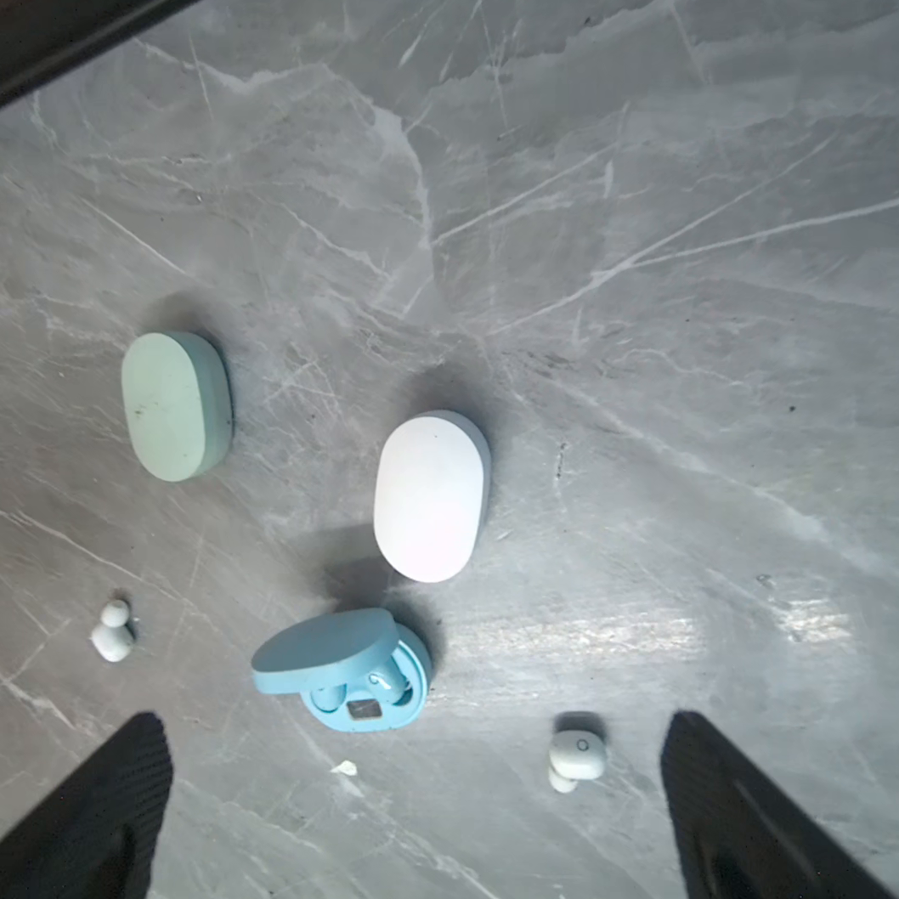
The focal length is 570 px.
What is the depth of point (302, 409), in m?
0.247
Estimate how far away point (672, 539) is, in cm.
20.8
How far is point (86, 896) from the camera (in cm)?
7.7
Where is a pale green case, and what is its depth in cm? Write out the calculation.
Pixel: (175, 382)
Edges: (125, 412), (229, 398)
Size in the image = sqrt((229 - 125)**2 + (412 - 398)**2) = 105 px
Physical size ~ 4.3 cm
Depth = focal length * physical size / size in the image = 570 * 4.3 / 105 = 23.3 cm
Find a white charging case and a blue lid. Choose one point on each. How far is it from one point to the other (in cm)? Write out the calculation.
White charging case: pixel (436, 454), depth ~ 20.4 cm
Blue lid: pixel (317, 655), depth ~ 21.0 cm
Offset across the image ~ 8.2 cm
Depth offset = 21.0 - 20.4 = 0.6 cm
Distance = sqrt(offset across the image**2 + depth offset**2) = sqrt(8.2**2 + 0.6**2) = 8.2 cm
